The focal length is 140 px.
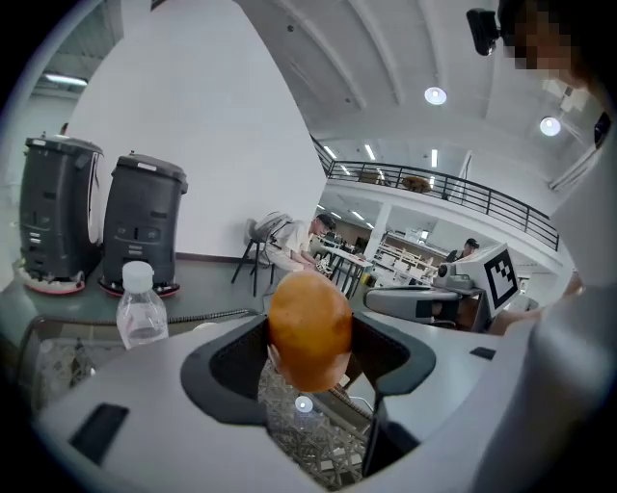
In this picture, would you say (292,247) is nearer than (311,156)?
Yes

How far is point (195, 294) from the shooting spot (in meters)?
1.122

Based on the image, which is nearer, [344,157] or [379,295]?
[379,295]

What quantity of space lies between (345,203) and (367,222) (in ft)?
5.318

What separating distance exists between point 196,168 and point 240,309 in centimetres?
159.5

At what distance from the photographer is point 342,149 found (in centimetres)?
657.4

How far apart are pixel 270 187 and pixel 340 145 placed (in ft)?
20.233

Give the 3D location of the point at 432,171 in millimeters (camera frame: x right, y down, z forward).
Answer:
(3523, -2112, 3184)

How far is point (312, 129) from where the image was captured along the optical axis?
5778mm

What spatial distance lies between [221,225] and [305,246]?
3.843 feet

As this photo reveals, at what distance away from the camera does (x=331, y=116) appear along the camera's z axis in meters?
5.041

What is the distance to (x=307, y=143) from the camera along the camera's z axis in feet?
7.301

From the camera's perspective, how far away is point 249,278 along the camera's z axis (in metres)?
1.841

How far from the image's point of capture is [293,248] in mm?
1477

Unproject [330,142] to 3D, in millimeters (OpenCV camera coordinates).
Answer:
(1021, -5089, 6328)

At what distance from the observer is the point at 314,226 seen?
5.229 ft

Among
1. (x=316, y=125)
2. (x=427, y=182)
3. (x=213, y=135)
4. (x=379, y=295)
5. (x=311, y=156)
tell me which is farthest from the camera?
(x=316, y=125)

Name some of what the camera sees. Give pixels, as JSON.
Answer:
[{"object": "clear water bottle", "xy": [142, 307]}]
